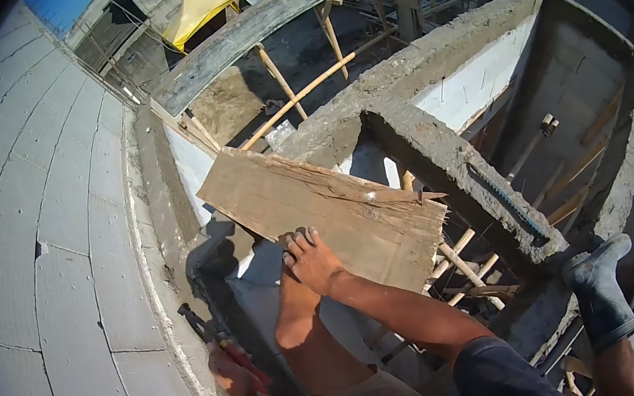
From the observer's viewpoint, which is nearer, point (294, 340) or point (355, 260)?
point (294, 340)

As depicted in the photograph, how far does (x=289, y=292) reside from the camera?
1.713 ft

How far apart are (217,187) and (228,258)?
25.0 centimetres

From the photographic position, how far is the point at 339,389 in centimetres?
37.9

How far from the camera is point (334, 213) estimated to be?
1.727ft

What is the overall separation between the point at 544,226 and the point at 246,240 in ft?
2.96

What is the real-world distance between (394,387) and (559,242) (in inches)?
20.65

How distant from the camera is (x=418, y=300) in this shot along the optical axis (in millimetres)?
308

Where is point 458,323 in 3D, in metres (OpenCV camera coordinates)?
(0.166, 0.147, 0.252)

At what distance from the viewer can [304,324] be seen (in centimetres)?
44.7

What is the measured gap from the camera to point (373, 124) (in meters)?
0.82

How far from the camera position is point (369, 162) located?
1045 mm

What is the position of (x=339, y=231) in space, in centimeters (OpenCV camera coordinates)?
(4.3, 6.5, 51.2)

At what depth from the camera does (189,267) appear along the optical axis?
786 millimetres

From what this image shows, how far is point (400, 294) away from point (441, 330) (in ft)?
0.29

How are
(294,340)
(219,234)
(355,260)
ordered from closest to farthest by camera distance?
(294,340) < (355,260) < (219,234)

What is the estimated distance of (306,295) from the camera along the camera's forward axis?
0.53m

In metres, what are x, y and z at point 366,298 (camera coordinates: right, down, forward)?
(0.070, 0.146, 0.356)

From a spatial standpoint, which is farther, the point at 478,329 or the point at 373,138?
the point at 373,138

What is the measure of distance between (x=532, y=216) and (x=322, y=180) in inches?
20.70

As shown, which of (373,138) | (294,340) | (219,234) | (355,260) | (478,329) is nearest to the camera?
(478,329)

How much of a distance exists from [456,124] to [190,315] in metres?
1.48
